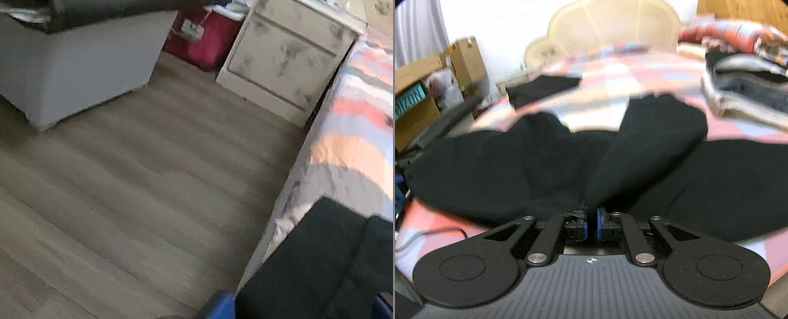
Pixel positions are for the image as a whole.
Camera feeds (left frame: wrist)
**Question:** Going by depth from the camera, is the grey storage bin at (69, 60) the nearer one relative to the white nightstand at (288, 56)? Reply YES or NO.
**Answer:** YES.

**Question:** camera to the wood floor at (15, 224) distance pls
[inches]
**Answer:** 27.7 in.

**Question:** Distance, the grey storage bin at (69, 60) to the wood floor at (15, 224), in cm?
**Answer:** 39.0 cm.

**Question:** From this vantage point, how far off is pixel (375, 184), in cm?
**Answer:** 40.1 cm.

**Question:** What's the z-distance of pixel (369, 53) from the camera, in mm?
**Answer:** 1145 mm.

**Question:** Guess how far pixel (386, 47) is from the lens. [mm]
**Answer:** 1307 mm.

